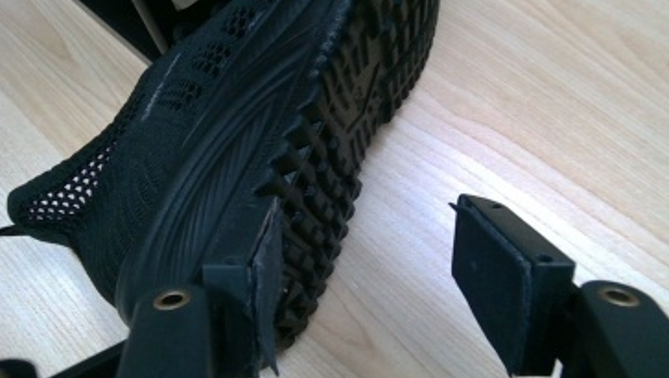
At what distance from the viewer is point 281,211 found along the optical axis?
4.59 inches

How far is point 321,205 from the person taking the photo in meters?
0.14

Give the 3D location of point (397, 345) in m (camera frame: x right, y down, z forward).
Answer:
(0.027, 0.068, 0.173)

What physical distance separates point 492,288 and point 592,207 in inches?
5.81

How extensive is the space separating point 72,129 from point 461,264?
0.702 feet

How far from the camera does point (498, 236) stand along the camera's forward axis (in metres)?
0.08

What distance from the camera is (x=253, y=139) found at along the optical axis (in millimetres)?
116

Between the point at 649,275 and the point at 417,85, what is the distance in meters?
0.15

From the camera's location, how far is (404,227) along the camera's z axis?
0.19 m

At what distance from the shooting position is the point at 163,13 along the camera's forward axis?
18.9 centimetres

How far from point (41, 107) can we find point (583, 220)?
29.3 centimetres

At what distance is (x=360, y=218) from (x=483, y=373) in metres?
0.09

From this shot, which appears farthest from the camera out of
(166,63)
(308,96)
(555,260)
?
(166,63)

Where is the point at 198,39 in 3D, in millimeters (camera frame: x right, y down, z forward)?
(-52, -57, 153)

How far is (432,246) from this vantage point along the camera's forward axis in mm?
190

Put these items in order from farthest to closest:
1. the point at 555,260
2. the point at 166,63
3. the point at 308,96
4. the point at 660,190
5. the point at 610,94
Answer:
the point at 610,94 → the point at 660,190 → the point at 166,63 → the point at 308,96 → the point at 555,260

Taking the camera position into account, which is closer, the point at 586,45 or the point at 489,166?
the point at 489,166

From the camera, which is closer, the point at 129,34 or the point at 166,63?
the point at 166,63

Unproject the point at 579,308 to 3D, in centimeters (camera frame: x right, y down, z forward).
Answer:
(4.2, 2.1, 6.8)

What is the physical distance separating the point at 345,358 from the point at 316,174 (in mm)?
85

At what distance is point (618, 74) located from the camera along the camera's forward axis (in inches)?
9.03

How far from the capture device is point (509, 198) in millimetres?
200

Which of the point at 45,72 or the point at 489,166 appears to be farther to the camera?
the point at 45,72
